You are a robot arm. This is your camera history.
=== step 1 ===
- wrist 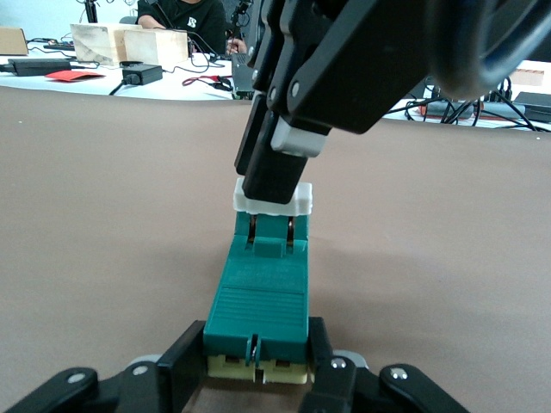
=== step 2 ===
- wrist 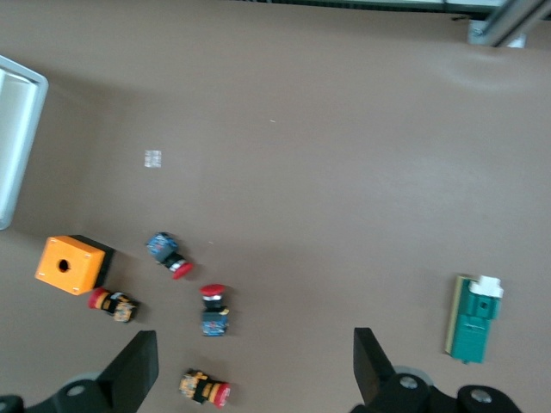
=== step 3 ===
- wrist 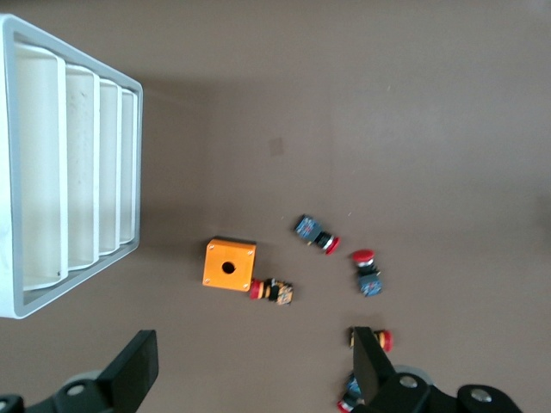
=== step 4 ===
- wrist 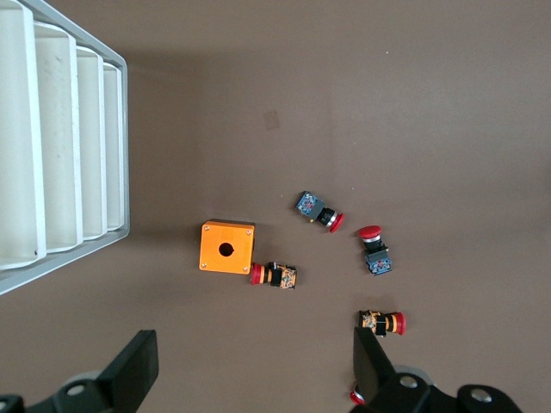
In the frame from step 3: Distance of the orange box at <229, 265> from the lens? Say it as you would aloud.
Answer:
Five hundred fifty-six millimetres
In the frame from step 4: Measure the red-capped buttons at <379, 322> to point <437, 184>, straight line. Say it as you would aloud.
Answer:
Two hundred fifty-six millimetres
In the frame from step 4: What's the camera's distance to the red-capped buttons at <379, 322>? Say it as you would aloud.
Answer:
Five hundred sixty-eight millimetres
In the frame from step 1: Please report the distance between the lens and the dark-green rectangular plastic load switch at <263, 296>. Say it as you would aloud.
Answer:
One hundred forty-seven millimetres
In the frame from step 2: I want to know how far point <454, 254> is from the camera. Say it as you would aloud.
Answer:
Five hundred seven millimetres
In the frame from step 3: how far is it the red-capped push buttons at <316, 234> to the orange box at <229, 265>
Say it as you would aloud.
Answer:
One hundred fifty-seven millimetres
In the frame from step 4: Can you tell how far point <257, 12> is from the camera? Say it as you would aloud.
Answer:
Five hundred twenty-one millimetres
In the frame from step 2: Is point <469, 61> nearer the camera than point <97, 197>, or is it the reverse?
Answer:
Point <469, 61>
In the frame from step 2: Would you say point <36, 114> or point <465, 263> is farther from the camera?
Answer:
Point <36, 114>
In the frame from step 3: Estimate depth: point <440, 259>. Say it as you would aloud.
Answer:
Six hundred ten millimetres
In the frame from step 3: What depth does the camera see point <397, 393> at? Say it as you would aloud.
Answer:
Ninety-nine millimetres
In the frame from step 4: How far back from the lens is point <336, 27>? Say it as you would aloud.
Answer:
Five hundred twenty-five millimetres
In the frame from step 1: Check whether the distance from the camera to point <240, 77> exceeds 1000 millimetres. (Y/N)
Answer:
N
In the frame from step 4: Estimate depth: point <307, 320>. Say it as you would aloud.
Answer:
Five hundred ninety millimetres
